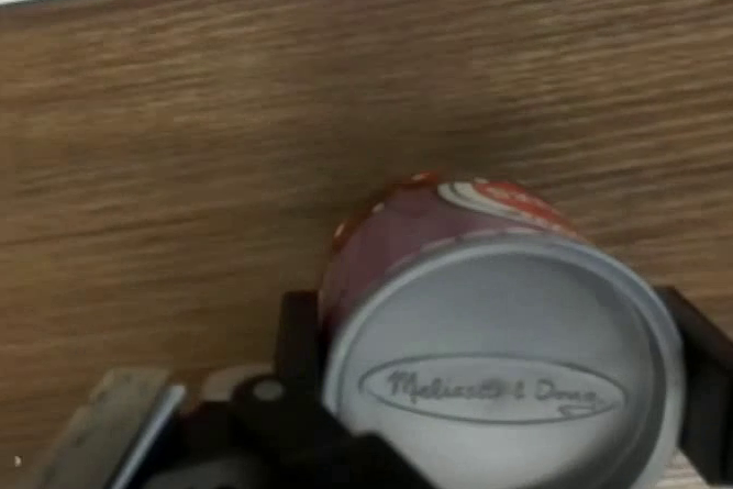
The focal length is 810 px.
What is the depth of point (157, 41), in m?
0.21
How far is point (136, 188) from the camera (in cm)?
22.1
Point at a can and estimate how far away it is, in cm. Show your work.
Location: (499, 366)
Opposite edges: (340, 239), (664, 468)
Span in the image = sqrt((664 - 340)^2 + (468 - 239)^2) = 397 px
Real span ≈ 7.3 cm
Depth = focal length * real span / span in the image = 810 * 7.3 / 397 = 14.9 cm
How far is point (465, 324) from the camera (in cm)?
14.1
